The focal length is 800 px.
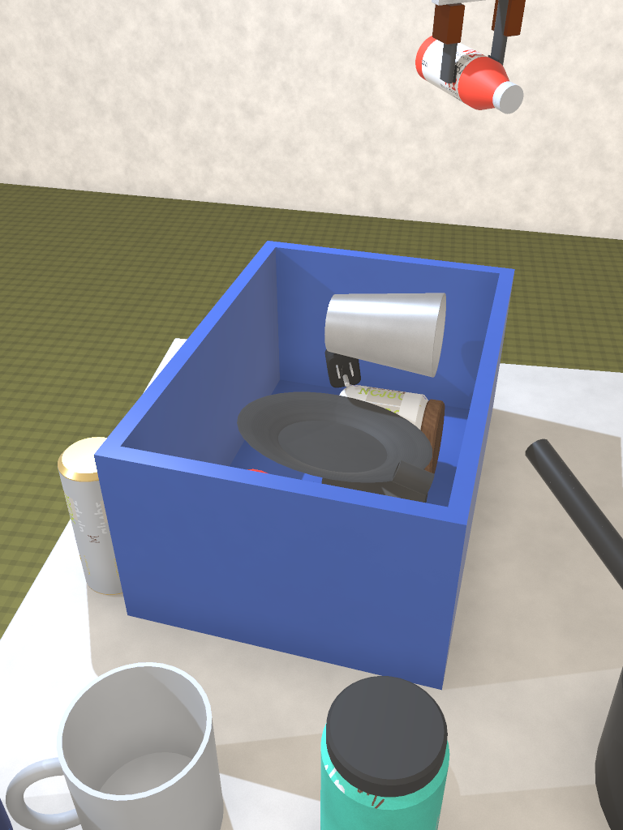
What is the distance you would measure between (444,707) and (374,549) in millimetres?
146

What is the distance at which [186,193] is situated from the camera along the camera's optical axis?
3.117 metres

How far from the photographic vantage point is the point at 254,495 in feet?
1.765

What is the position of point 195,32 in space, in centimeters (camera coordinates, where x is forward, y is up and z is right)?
(275.7, 132.3, -39.9)

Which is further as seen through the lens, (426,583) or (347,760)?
(426,583)

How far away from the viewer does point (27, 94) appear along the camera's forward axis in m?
3.043

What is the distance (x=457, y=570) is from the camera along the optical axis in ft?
1.721

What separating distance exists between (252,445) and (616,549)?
280 mm

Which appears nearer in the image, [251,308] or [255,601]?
[255,601]

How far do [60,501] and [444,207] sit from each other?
1823 mm

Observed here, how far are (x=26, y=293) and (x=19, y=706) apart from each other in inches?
83.09

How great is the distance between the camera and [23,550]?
159.4cm

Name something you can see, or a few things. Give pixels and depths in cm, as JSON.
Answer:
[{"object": "mug", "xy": [131, 755], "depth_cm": 54.8}, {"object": "plug", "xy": [342, 370], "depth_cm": 76.6}]

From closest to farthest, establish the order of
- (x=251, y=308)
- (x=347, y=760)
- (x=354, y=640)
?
(x=347, y=760) → (x=354, y=640) → (x=251, y=308)

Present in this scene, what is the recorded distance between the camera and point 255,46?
2736mm

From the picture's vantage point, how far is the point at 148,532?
23.26 inches

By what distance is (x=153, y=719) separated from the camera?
533 millimetres

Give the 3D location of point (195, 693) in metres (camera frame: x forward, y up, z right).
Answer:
(0.493, -0.172, -0.072)
